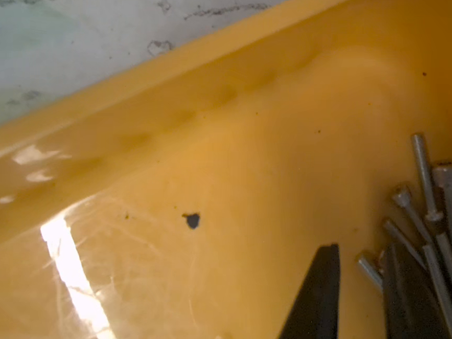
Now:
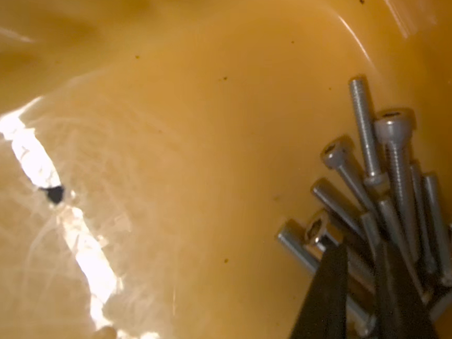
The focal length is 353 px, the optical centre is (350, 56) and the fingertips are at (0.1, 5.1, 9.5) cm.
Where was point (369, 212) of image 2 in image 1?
[428, 244]
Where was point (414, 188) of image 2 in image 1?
out of view
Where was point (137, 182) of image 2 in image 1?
[252, 214]
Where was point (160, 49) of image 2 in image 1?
[274, 108]
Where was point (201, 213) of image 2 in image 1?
[296, 241]
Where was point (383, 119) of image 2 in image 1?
[439, 167]
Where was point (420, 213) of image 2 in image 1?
out of view
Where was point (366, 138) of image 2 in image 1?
[425, 183]
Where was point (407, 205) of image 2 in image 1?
out of view
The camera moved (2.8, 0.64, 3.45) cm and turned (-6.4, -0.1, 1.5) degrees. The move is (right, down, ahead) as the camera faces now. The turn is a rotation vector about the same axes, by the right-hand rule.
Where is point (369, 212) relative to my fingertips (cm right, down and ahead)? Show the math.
Match in image 1: (428, 244)
Lens distortion: small
Corrected for the turn = (428, 244) rotated by (6.4, 0.1, -1.5) degrees = (429, 194)
Shift in x = 429 - 369 = 60 px
Pixels from centre = 429 - 350 = 79 px
Depth = (focal length * move right - pixels from centre * move ahead) / shift = (353 * 2.8 - 79 * 3.45) / 60 = (988.4 - 272.55) / 60 = 715.85 / 60 = 11.9 cm
Right of the camera: about 0.6 cm
Down from the camera: about 4.9 cm
Offset = (right, down, depth) - fingertips = (0.6, 4.9, 11.9) - (0.1, 5.1, 9.5) = (0.5, -0.2, 2.4) cm
Would the fingertips close on that exact spot? no
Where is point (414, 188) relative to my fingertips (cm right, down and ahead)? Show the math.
Match in image 1: out of view, so can't triangulate
Depth by eye: about 12.3 cm
Right of the camera: about 2.2 cm
Down from the camera: about 4.3 cm
Offset = (right, down, depth) - fingertips = (2.2, 4.3, 12.3) - (0.1, 5.1, 9.5) = (2.1, -0.8, 2.8) cm
Would the fingertips close on that exact spot? no
